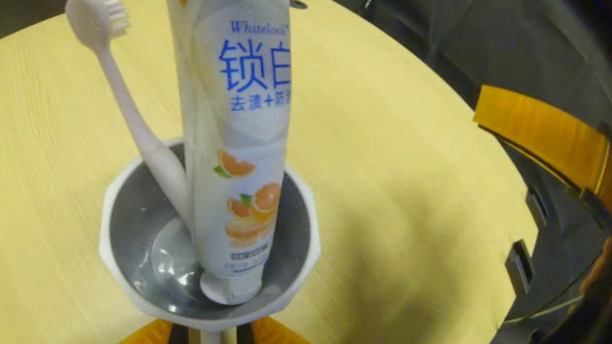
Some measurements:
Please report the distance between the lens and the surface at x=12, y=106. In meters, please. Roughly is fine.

0.16 m

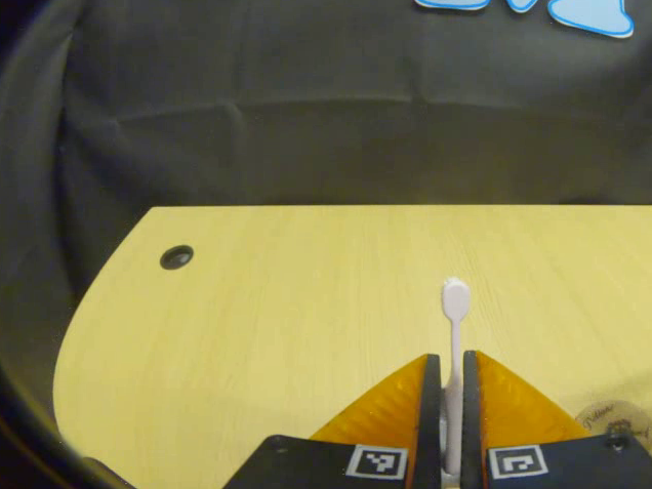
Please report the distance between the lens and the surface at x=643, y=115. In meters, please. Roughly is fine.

0.35 m

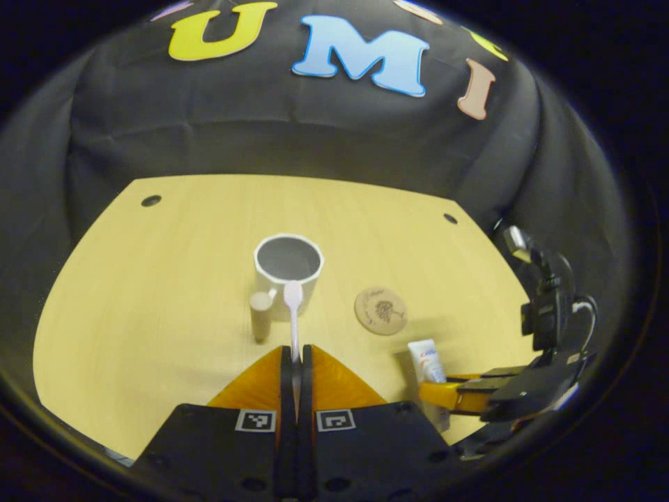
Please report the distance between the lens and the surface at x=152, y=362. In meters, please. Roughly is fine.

0.19 m

